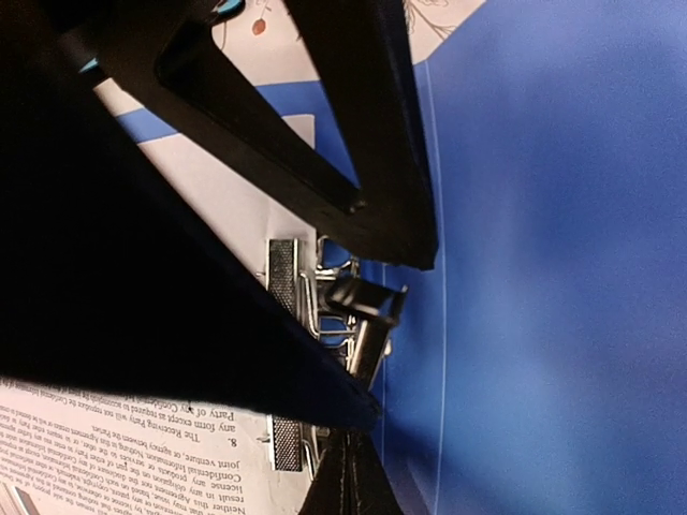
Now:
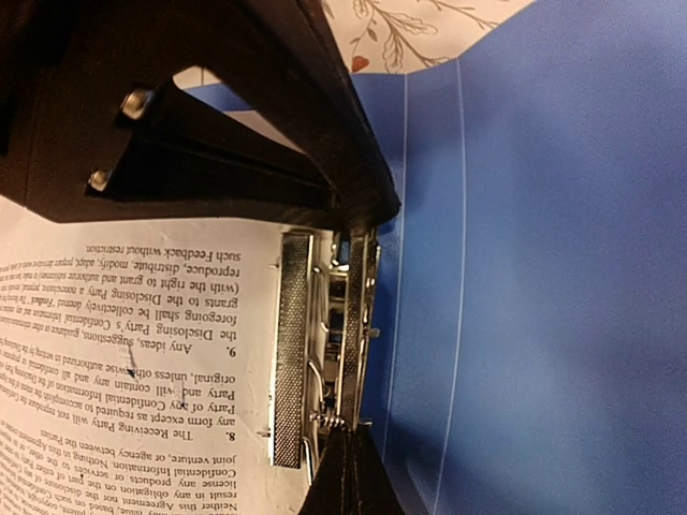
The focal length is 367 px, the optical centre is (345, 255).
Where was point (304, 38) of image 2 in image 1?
moved
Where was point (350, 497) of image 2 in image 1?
on the gripper
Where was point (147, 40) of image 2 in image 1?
on the gripper
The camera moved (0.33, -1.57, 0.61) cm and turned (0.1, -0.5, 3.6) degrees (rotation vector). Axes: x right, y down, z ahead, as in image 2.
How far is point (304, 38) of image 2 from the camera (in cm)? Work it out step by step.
Same point in image 1: it moved, so can't triangulate
Estimated depth ≈ 4.1 cm
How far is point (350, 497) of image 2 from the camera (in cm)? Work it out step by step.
Same point in image 1: it moves with the camera, so can't triangulate
Estimated depth ≈ 6.6 cm
